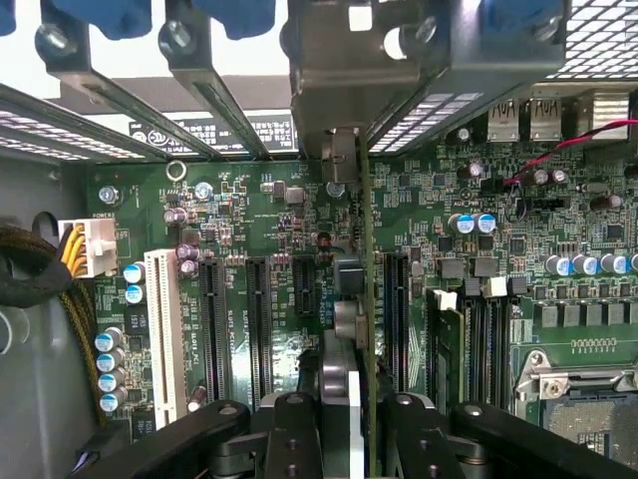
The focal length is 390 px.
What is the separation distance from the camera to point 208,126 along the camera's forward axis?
6.83 inches

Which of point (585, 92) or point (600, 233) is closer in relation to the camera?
point (585, 92)

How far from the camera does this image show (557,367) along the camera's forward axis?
7.24 inches

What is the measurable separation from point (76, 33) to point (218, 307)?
0.421 feet

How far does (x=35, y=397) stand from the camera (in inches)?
5.76

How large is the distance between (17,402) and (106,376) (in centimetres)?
3.3

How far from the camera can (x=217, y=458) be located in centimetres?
9.0

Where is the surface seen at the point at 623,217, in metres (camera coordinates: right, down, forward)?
(0.141, -0.012, 0.179)

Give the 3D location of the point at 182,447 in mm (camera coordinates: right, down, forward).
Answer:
(-29, 43, 82)

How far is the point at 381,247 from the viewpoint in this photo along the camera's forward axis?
0.177m

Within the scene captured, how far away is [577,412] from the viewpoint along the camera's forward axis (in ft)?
0.604

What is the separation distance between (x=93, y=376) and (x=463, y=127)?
0.639 feet

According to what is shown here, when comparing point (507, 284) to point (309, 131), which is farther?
point (507, 284)

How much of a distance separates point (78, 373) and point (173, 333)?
0.047 meters

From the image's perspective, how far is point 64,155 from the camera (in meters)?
0.143

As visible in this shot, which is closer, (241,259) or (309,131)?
(309,131)

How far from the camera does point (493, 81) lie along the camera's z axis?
0.238 ft

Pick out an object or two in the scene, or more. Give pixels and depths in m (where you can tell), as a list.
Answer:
- gpu (364,250)
- green motherboard (259,221): 0.174 m
- processor socket (589,408): 0.184 m
